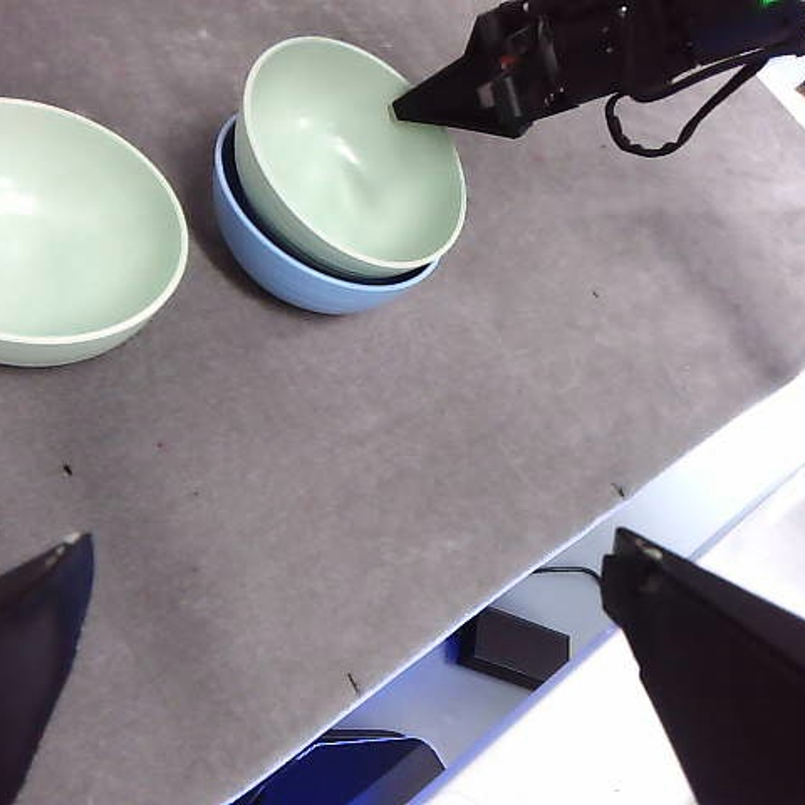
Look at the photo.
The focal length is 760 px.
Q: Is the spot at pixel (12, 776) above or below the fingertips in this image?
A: The spot at pixel (12, 776) appears below the fingertips in the image.
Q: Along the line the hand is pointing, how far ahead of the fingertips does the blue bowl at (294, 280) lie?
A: Moving straight along its axis, the tool tip reaches the level of the blue bowl at (294, 280) after 26.8 centimetres.
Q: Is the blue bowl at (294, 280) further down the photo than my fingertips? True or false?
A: False.
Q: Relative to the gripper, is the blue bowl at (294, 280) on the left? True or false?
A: True.
